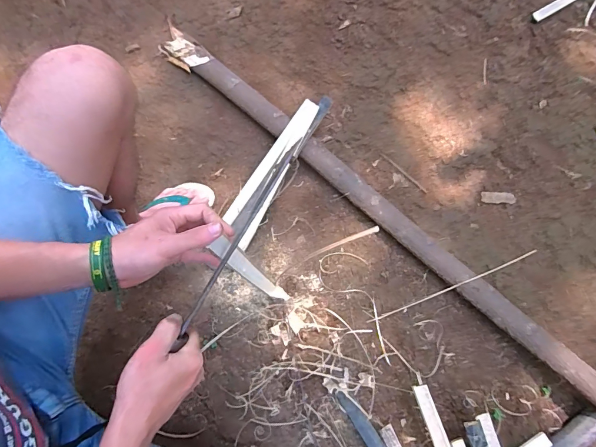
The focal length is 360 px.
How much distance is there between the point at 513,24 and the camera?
3.486 ft

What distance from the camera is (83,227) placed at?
0.42m

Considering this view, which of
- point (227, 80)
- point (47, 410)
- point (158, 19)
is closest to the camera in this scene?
point (47, 410)

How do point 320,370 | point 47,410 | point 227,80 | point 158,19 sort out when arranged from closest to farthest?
point 47,410, point 320,370, point 227,80, point 158,19

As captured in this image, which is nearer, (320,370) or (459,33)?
(320,370)

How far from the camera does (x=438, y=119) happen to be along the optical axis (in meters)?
0.96

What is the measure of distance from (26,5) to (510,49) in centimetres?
142.0

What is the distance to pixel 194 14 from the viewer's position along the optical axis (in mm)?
1039

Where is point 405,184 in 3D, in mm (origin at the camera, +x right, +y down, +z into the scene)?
(272, -98, 903)

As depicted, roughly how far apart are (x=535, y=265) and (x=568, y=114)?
44.8cm

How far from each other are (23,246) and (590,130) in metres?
1.25

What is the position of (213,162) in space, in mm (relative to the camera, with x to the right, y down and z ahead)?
(-208, -152, 887)

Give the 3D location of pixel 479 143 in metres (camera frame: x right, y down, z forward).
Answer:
(0.475, -0.210, 0.935)

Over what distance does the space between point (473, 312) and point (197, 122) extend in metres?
0.81

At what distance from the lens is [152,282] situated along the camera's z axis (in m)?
0.77

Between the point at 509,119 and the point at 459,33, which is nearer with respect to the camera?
the point at 509,119

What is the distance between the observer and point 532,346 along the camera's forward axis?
73.3 cm

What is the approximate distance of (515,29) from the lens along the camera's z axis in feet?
3.47

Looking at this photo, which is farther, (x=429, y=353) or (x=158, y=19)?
(x=158, y=19)

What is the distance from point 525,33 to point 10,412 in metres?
1.38

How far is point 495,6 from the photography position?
108.1 cm

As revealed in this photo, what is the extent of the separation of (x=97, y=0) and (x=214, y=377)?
109.1 cm

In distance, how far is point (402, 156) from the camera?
0.92 metres
